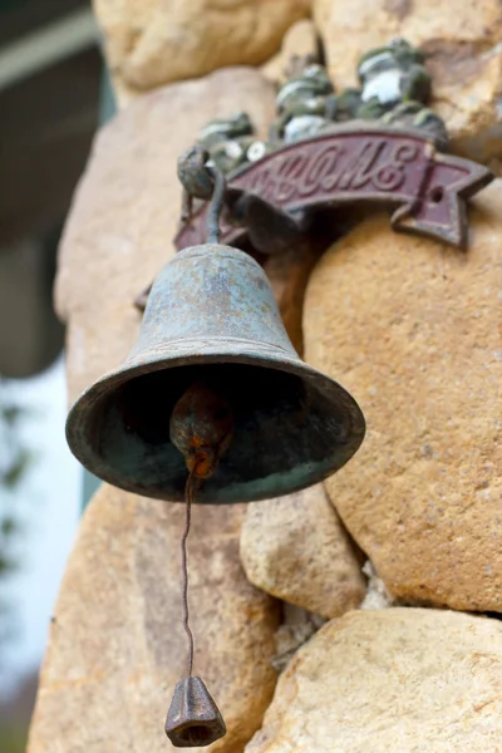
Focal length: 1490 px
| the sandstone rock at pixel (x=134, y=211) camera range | 827mm |
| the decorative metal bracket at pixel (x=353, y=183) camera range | 699mm |
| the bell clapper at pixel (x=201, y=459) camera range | 610mm |
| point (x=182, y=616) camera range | 691mm |
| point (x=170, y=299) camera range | 623mm |
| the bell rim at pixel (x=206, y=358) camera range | 571mm |
